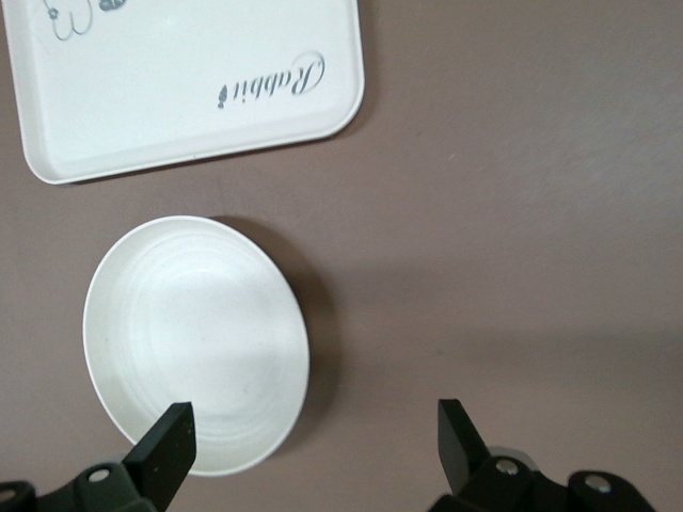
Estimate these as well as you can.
(1) What is the distance between the spot at pixel (213, 481) and the spot at pixel (232, 155), measured point to point?
(a) 27 centimetres
(b) 13 centimetres
Solution: a
(2) Which sits closer to the camera, the spot at pixel (384, 53) or the spot at pixel (213, 481), in this frame?
(a) the spot at pixel (384, 53)
(b) the spot at pixel (213, 481)
Solution: a
(3) Distance of the spot at pixel (506, 66) from camera < 20 centimetres?
(a) Yes
(b) No
Solution: b
(4) The spot at pixel (315, 444) to the spot at pixel (289, 427), how far? Round it.
Solution: 4 centimetres
